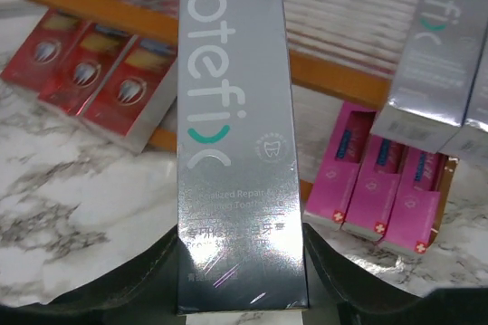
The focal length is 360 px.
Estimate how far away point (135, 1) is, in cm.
40.4
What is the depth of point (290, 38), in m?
0.457
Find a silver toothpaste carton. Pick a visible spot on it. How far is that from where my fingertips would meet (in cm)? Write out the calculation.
Where the fingertips would meet: pixel (245, 231), depth ≈ 14.9 cm
Silver toothpaste carton: pixel (421, 117), depth ≈ 19.9 cm
Ahead = object depth - fingertip depth = 19.9 - 14.9 = 5.0 cm
Right of the fingertips ≈ 9.7 cm
Down from the fingertips ≈ -5.8 cm
Distance = √(ahead² + right² + down²) = √(5.0² + 9.7² + (-5.8)²) = 12.4 cm
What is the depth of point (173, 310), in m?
0.109
